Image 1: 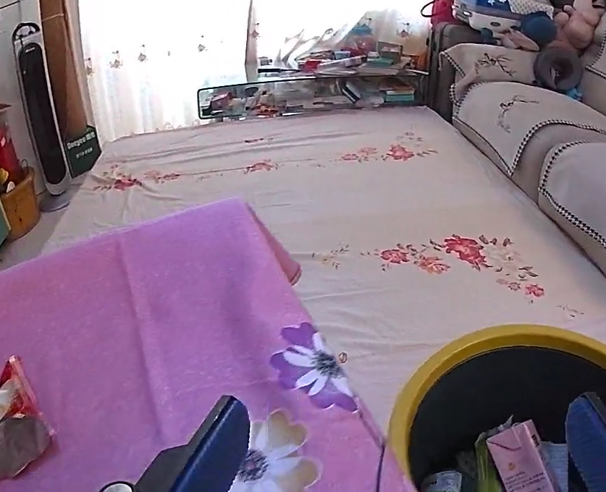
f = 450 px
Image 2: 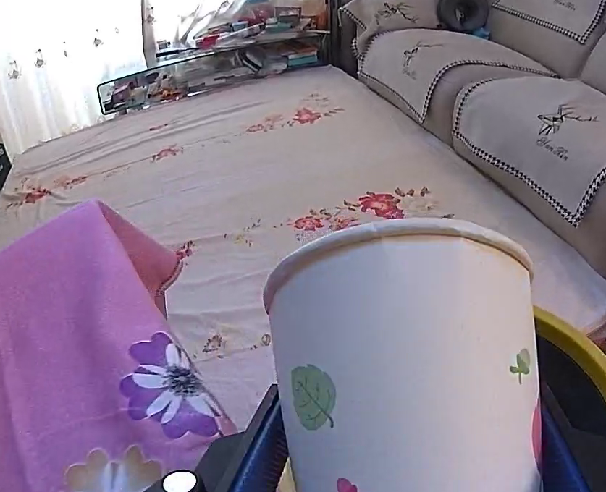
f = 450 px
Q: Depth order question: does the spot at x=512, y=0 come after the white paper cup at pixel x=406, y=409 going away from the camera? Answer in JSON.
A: {"answer": true}
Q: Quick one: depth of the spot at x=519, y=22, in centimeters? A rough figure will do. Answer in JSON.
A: {"answer_cm": 162}
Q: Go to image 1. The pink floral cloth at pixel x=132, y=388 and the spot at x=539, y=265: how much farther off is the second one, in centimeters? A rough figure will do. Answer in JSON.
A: {"answer_cm": 88}
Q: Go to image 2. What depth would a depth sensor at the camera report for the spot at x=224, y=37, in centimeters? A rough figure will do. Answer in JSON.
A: {"answer_cm": 227}
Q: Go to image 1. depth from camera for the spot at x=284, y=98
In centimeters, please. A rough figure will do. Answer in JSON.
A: {"answer_cm": 235}
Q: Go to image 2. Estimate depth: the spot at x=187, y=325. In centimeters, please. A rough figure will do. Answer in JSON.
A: {"answer_cm": 96}
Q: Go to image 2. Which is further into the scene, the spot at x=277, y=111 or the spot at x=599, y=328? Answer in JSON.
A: {"answer": "spot at x=277, y=111"}
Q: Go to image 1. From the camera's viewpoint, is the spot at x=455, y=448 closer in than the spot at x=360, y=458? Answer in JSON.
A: {"answer": false}
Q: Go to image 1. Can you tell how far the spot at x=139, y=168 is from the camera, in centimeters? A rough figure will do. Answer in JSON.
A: {"answer_cm": 191}
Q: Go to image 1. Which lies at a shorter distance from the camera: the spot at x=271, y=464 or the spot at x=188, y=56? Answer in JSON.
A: {"answer": "spot at x=271, y=464"}
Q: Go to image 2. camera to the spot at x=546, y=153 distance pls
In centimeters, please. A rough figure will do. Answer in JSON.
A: {"answer_cm": 99}
